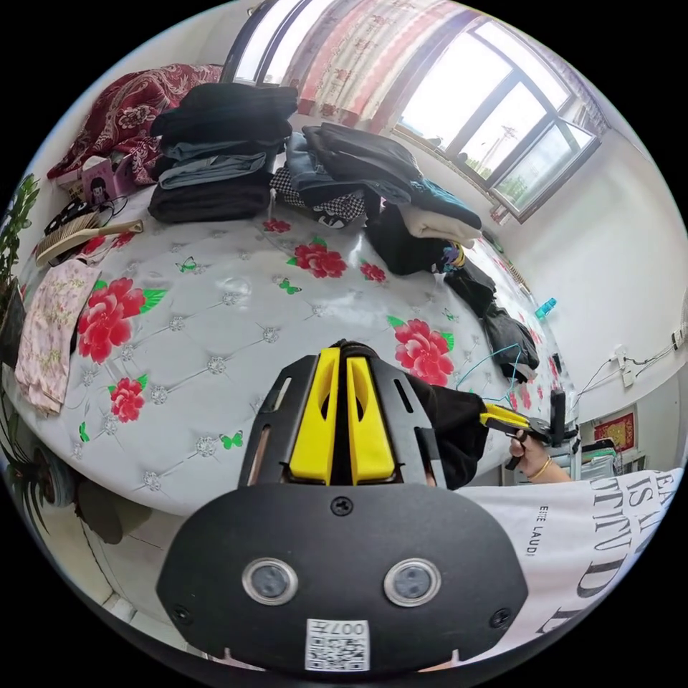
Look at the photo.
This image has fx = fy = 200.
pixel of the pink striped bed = No pink striped bed in this image.
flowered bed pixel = (215, 315)
